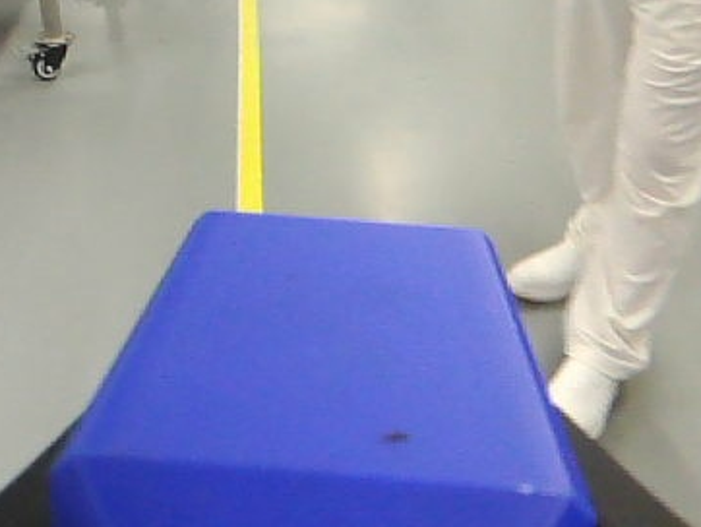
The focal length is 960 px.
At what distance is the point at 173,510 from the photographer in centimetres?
7.8

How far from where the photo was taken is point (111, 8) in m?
2.81

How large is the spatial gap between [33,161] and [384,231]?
2.12 meters

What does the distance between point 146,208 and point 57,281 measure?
281 mm

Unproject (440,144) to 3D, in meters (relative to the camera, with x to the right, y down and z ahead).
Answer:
(0.214, -0.283, 2.259)

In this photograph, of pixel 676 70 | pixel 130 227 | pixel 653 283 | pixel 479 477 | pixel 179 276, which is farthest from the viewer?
pixel 130 227

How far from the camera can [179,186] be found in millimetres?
2065

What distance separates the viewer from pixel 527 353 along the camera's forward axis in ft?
0.34

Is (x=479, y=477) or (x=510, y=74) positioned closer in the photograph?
(x=479, y=477)

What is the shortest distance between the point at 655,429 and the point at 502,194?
694 mm

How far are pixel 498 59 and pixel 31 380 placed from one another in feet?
5.28

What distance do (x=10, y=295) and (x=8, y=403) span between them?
0.28 meters

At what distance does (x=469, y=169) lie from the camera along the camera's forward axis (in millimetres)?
2178

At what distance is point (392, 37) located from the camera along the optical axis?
8.974ft

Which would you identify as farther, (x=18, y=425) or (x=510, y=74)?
(x=510, y=74)

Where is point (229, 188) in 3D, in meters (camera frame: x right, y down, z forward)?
(-0.262, -0.163, 2.068)

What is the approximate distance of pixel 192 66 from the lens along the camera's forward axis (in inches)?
99.73

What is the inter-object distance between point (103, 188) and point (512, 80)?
3.732 ft

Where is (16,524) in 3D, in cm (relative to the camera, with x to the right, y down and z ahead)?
(-3.0, 2.3, 8.6)

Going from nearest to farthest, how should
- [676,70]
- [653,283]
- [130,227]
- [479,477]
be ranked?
[479,477] → [676,70] → [653,283] → [130,227]

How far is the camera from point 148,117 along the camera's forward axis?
2304 millimetres

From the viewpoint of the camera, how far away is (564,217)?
2.04 meters
